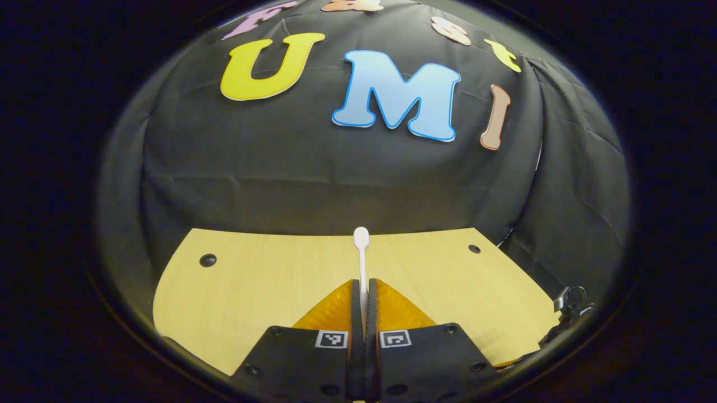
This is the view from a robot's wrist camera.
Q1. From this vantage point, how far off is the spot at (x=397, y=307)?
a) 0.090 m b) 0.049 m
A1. a)

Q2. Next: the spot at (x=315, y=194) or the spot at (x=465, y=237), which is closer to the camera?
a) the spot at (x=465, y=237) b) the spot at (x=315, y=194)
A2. b)

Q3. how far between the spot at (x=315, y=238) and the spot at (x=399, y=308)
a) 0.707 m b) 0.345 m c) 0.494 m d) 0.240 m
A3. c)

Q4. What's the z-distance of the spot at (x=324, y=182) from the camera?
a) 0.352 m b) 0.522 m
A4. b)

